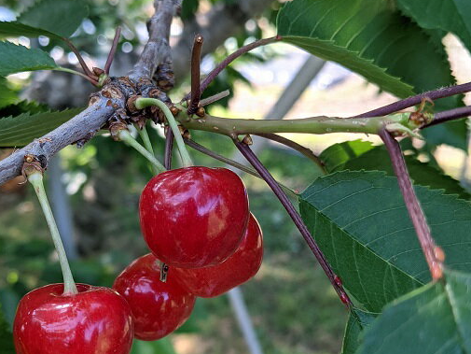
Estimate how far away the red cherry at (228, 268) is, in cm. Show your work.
Endpoints: (185, 287), (261, 231)
Actual size ~ 2.2 cm
Size in pixels = sqrt((261 - 185)**2 + (287 - 231)**2) = 94 px
Focal length ~ 630 px
Depth = focal length * actual size / size in pixels = 630 * 2.2 / 94 = 14.7 cm
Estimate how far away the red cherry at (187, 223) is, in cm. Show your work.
Endpoints: (139, 217), (249, 217)
Actual size ~ 2.1 cm
Size in pixels = 249 - 139 = 110 px
Depth = focal length * actual size / size in pixels = 630 * 2.1 / 110 = 12.0 cm
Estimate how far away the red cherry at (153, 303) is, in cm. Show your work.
Endpoints: (127, 266), (178, 329)
Actual size ~ 2.0 cm
Size in pixels = sqrt((178 - 127)**2 + (329 - 266)**2) = 81 px
Depth = focal length * actual size / size in pixels = 630 * 2.0 / 81 = 15.6 cm
